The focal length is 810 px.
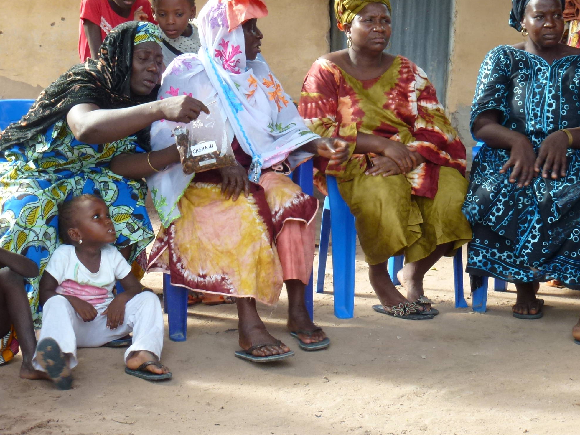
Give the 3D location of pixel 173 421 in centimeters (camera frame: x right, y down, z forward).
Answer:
(-43, 76, 306)

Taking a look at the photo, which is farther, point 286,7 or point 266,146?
point 286,7

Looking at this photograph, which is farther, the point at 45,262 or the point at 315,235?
the point at 315,235

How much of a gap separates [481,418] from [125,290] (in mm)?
1669

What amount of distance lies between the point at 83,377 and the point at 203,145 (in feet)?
3.76

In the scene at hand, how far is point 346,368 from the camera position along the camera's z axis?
361 centimetres

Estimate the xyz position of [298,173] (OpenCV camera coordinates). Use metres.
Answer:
(0.04, -0.23, 4.27)

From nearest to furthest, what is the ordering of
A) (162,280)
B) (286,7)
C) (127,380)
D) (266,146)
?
(127,380), (266,146), (162,280), (286,7)

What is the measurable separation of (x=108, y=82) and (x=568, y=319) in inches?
105

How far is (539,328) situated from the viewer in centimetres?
415

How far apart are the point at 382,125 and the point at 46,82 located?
311cm

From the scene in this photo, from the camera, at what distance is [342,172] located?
4295mm

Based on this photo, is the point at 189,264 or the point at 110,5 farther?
the point at 110,5

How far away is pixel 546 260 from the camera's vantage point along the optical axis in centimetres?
421

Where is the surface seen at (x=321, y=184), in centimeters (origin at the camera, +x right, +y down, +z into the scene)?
(18, -18, 455)

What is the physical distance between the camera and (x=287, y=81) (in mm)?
6611

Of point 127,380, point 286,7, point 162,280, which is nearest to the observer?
point 127,380

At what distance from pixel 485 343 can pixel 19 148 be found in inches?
94.9

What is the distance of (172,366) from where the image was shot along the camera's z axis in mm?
3601

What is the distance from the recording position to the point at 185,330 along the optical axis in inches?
156

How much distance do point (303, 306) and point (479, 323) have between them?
0.97m

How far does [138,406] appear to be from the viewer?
3186 mm

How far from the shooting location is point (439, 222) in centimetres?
432
